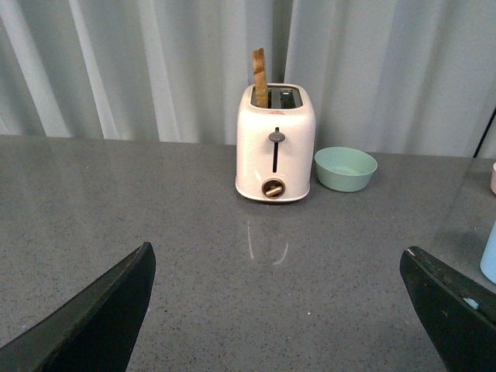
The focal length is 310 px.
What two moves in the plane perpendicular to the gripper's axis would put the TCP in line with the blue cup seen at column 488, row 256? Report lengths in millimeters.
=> Shift 313 millimeters to the right and 212 millimeters down.
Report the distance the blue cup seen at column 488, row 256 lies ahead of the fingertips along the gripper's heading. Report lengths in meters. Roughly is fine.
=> 0.23 meters from the fingertips.
